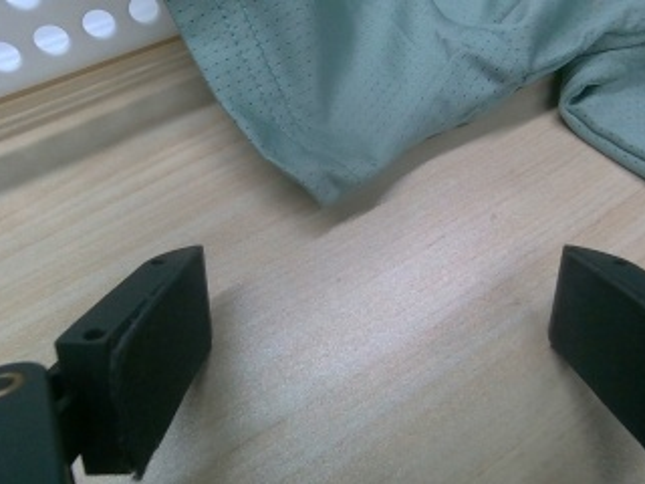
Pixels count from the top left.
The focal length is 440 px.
Q1. need distance the T-shirt seen at (394, 81) to point (637, 240)
Options: 42 millimetres | 81 millimetres
A1. 81 millimetres

Q2. Can you tell if the T-shirt seen at (394, 81) is more than 80 millimetres away from the camera?
Options: No | Yes
A2. Yes

Q3. What's the depth of point (297, 295) in this frame?
Options: 235 millimetres | 109 millimetres
A3. 109 millimetres

Q4. How far from the camera would you say point (331, 122) is?
Options: 23 millimetres | 40 millimetres | 71 millimetres | 126 millimetres
A4. 126 millimetres

